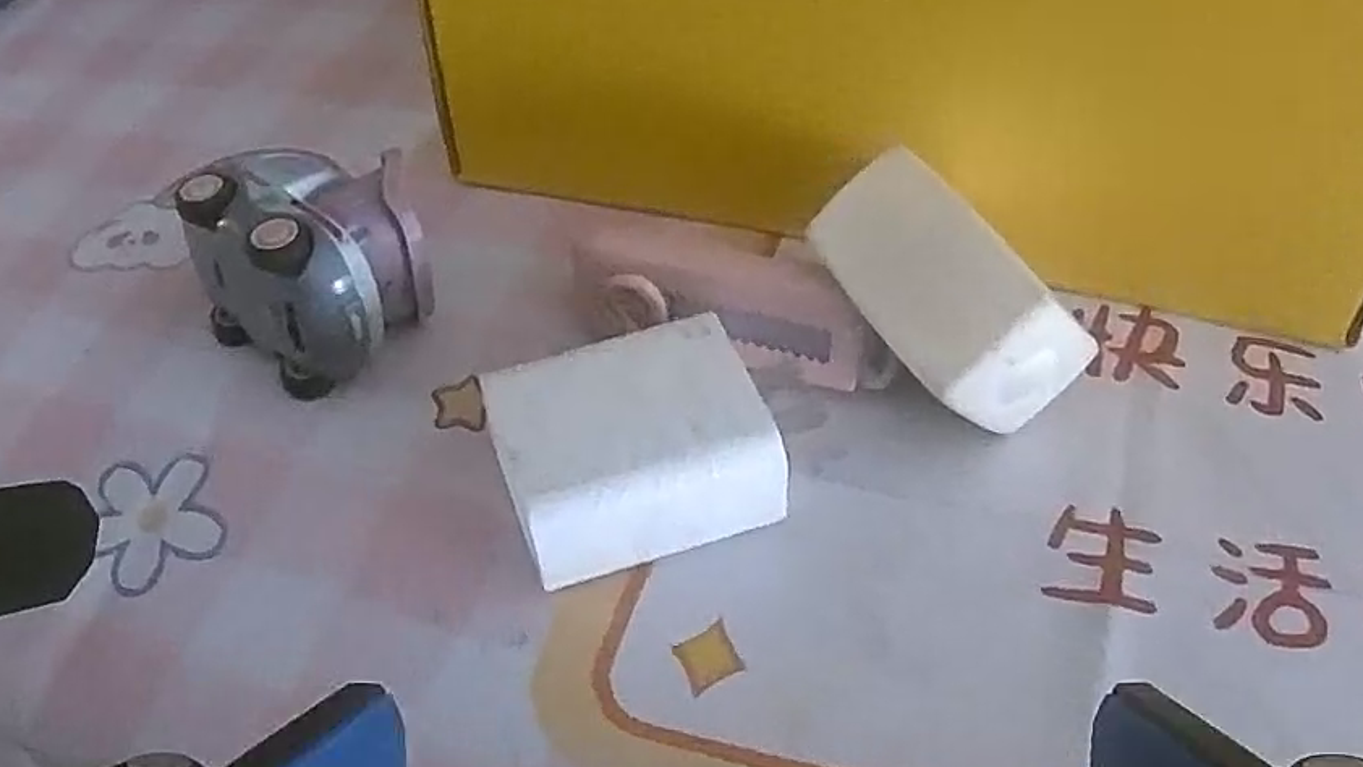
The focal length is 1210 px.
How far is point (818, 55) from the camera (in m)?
0.257
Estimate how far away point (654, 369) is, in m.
0.236
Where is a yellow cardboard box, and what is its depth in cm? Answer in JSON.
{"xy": [947, 46], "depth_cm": 24.6}
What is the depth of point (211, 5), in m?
0.394
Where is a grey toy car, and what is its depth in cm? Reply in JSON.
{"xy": [300, 275], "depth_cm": 24.2}
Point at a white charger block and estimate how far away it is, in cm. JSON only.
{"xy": [636, 450], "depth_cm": 22.3}
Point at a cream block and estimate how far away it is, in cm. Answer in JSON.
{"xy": [954, 288], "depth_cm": 23.3}
